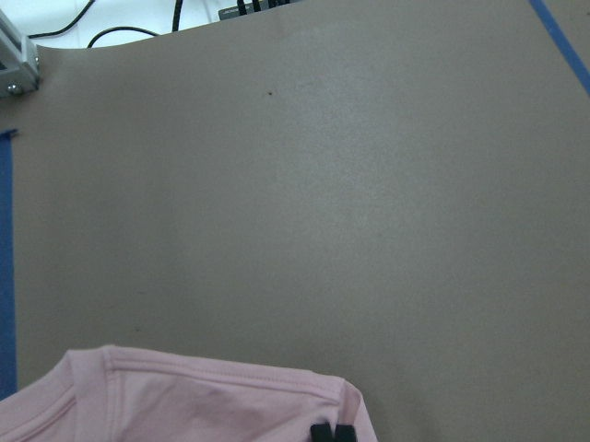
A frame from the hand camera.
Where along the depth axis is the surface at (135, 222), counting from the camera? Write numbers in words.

Twenty-seven centimetres

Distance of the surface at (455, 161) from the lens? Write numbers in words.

Twenty-eight centimetres

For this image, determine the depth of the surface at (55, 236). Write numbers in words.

Twenty-seven centimetres

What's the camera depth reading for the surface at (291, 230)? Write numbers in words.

Twenty-six centimetres

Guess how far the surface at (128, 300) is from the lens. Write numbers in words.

Twenty-five centimetres

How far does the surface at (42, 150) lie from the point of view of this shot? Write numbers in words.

Twenty-nine centimetres

